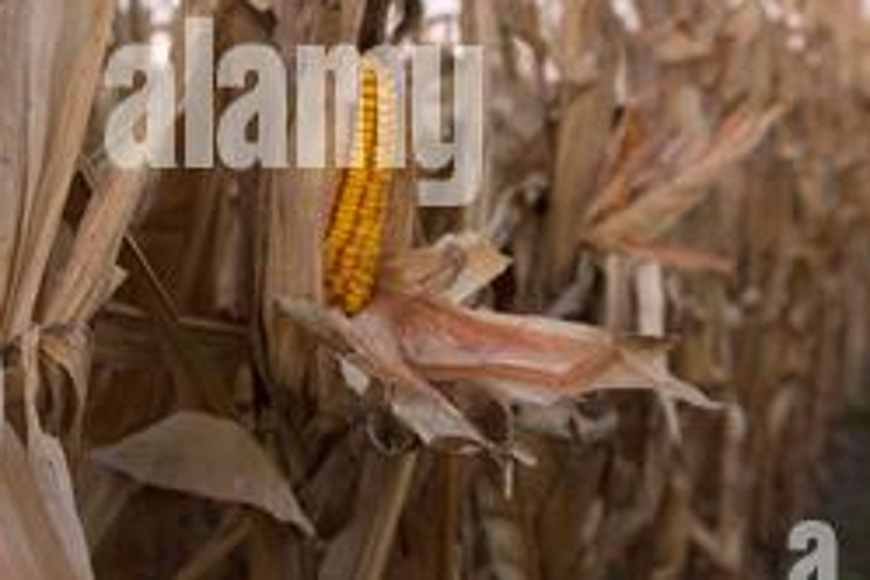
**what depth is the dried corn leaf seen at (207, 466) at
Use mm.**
769

